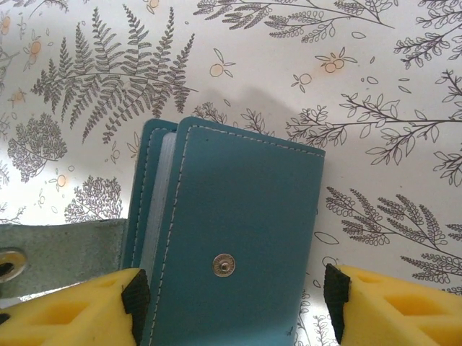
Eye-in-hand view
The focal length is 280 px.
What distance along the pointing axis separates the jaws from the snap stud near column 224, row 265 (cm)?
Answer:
Around 1.3 centimetres
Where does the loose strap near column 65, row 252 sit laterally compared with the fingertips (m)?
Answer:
0.049 metres to the left
